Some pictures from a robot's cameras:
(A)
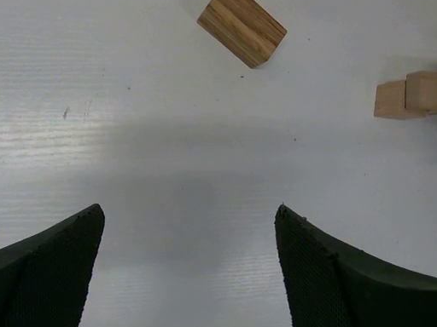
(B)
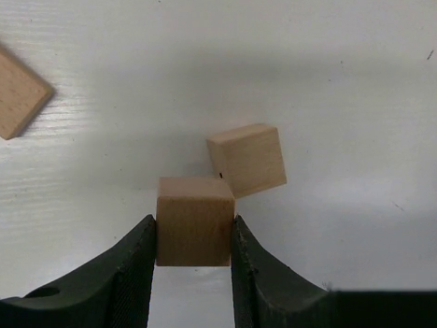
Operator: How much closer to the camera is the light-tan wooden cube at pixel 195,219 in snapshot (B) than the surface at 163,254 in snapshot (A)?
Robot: 13cm
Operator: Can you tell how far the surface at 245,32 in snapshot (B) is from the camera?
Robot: 20cm
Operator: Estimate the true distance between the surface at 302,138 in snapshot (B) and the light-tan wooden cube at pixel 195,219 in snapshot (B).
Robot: 10cm
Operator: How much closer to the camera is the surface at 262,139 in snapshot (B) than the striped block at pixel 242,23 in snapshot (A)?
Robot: 7cm
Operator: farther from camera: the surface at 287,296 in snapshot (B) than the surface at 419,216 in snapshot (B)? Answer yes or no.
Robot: no
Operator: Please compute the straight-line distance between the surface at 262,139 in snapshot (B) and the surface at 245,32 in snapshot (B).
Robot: 6cm
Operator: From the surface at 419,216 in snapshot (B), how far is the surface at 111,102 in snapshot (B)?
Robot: 22cm
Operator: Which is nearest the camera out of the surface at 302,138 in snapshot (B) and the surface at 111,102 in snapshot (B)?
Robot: the surface at 111,102 in snapshot (B)
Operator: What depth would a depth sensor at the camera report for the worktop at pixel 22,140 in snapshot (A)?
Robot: 23cm
